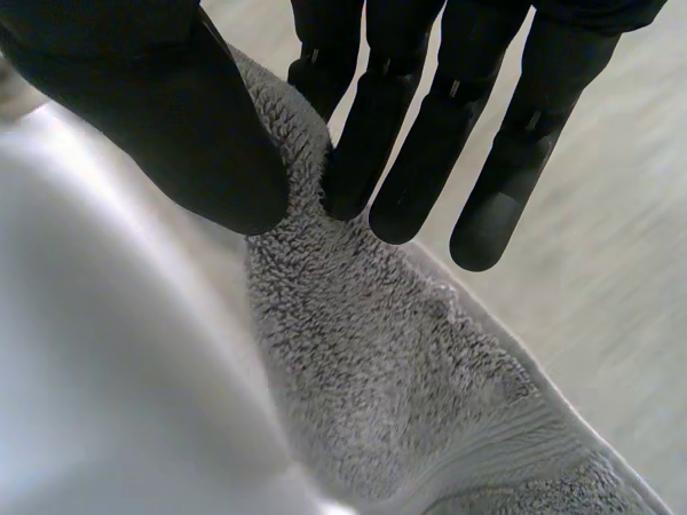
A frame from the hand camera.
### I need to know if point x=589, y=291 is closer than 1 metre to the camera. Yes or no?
yes

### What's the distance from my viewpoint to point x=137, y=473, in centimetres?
32.4 centimetres

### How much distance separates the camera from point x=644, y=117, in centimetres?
57.0 centimetres

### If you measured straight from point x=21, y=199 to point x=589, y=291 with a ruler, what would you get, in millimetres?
652 millimetres

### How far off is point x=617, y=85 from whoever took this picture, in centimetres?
58.3 centimetres

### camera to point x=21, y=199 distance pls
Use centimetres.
45.8 centimetres

